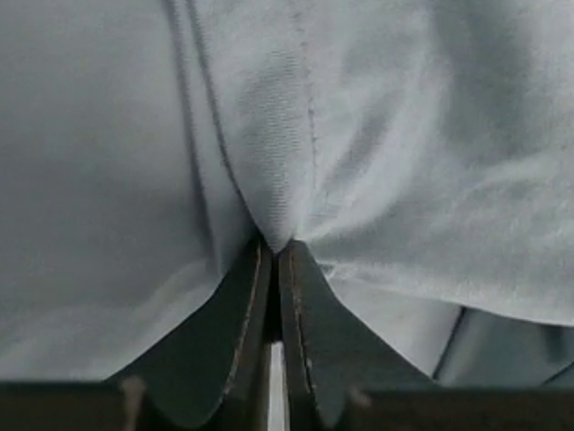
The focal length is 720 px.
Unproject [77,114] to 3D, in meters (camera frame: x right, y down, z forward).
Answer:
(-0.033, -0.016, 0.111)

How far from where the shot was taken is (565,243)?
180 millimetres

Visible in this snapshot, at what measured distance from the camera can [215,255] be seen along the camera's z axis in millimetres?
142

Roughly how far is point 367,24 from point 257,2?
0.026 meters

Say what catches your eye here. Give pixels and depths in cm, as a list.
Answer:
- blue-grey t-shirt (426, 88): 15.4 cm

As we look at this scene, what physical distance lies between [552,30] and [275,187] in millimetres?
70

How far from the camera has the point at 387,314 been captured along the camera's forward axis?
193 millimetres

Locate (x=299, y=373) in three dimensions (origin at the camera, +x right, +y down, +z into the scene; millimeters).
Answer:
(1, 18, 84)

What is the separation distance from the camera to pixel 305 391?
2.94 inches

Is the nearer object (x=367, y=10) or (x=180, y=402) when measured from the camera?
(x=180, y=402)

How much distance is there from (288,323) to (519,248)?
3.74 inches

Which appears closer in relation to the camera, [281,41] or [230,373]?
[230,373]

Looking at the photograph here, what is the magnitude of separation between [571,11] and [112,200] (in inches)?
4.17

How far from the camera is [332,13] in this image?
137mm

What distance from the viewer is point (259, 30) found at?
0.129 metres

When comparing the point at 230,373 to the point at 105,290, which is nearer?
the point at 230,373

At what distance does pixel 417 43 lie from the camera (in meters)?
0.149

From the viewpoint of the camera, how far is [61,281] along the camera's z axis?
0.120 metres
